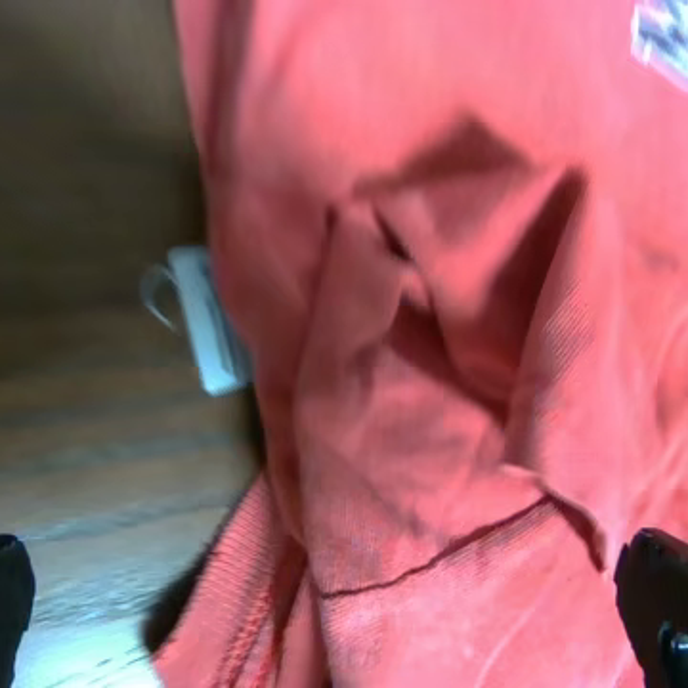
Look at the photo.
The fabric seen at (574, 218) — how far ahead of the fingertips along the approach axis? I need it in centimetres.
6.7 centimetres
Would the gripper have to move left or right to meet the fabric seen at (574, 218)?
Right
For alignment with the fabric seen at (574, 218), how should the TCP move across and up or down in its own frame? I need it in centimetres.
5.7 centimetres to the right; 3.6 centimetres up
